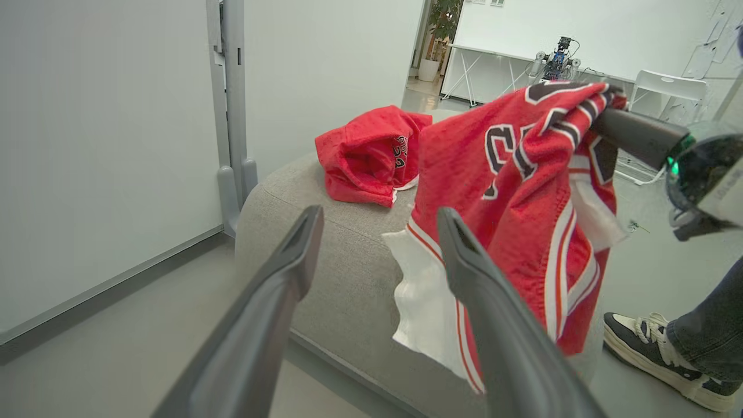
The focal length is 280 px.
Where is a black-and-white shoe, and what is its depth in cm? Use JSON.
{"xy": [635, 341], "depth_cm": 62.4}
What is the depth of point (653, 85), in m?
2.10
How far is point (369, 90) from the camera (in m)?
1.14
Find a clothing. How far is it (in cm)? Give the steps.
Position in the image: (367, 150)
Edge pixels: (355, 201), (379, 109)
Span in the image = sqrt((379 - 355)^2 + (201 - 109)^2) = 95 px
True span: about 13.5 cm
Distance = focal length * true span / span in the image = 280 * 13.5 / 95 = 39.8 cm
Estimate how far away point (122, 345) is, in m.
0.50
